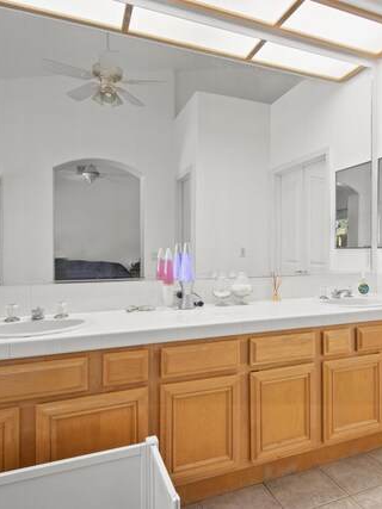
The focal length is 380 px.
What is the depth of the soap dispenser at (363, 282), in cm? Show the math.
Endpoints: (363, 272), (365, 295)
Real span ≈ 15.9 cm
Span in pixels = √((365 − 363)² + (295 − 272)²) = 23 px
Depth = focal length × real span / span in pixels = 380 × 15.9 / 23 = 262.7 cm
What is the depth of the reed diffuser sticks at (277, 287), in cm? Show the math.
Endpoints: (276, 273), (276, 301)
Real span ≈ 18.5 cm
Span in pixels = 301 − 273 = 28 px
Depth = focal length × real span / span in pixels = 380 × 18.5 / 28 = 251.1 cm
